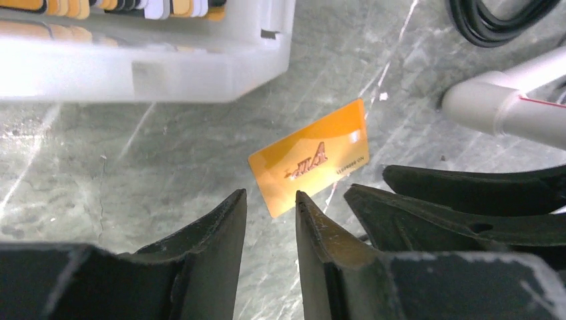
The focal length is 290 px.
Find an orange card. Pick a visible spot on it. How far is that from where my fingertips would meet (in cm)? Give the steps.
Where the fingertips would meet: at (270, 195), depth ~ 14.9 cm
Orange card: at (315, 156), depth ~ 19.2 cm
Ahead = object depth - fingertip depth = 19.2 - 14.9 = 4.3 cm
Right of the fingertips ~ 2.8 cm
Down from the fingertips ~ -2.1 cm
Straight-line distance = sqrt(ahead**2 + right**2 + down**2) = sqrt(4.3**2 + 2.8**2 + (-2.1)**2) = 5.5 cm
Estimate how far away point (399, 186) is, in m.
0.212
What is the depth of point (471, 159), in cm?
29.6
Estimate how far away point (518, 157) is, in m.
0.350
